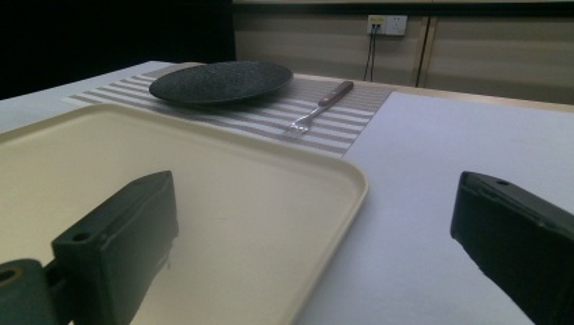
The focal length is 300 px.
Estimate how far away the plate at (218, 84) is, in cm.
41.7
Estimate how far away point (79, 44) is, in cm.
77.0
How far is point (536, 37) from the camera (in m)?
1.149
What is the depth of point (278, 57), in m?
1.625
